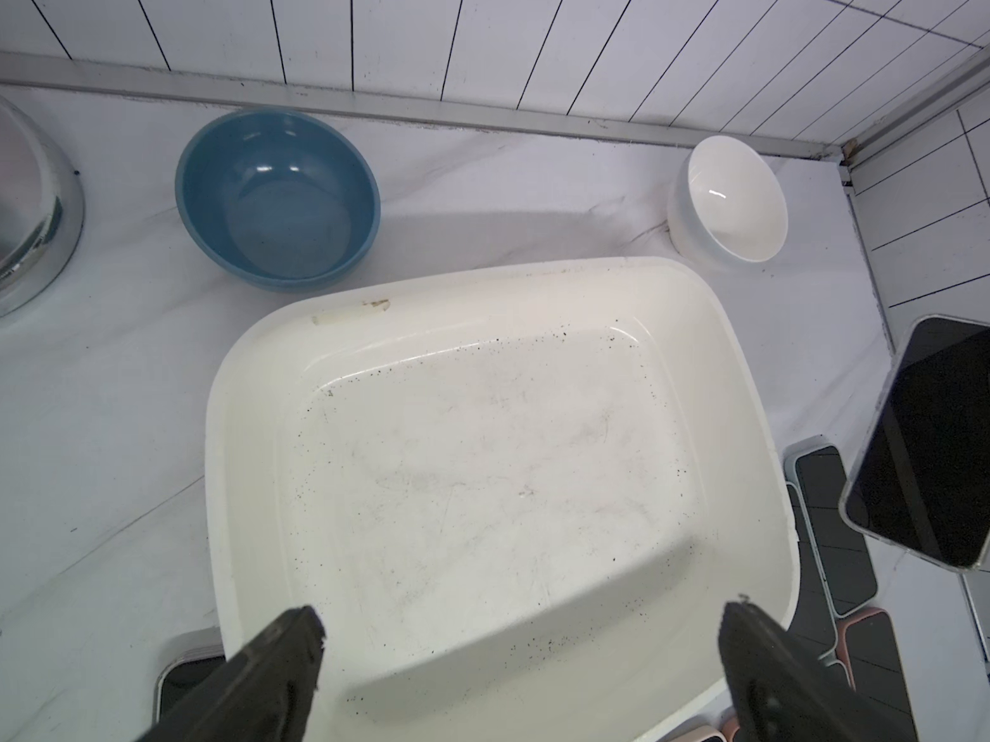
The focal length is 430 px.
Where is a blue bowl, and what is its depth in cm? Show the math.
Pixel: (277, 196)
Edge pixels: (232, 272), (322, 122)
Apparent size = √((322 - 232)² + (272 - 122)²) = 175 px
Real size ≈ 11.3 cm
Distance = focal length · real size / apparent size = 430 · 11.3 / 175 = 27.8 cm
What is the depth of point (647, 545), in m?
0.360
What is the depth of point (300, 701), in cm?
8.6
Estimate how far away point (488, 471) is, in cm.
32.5
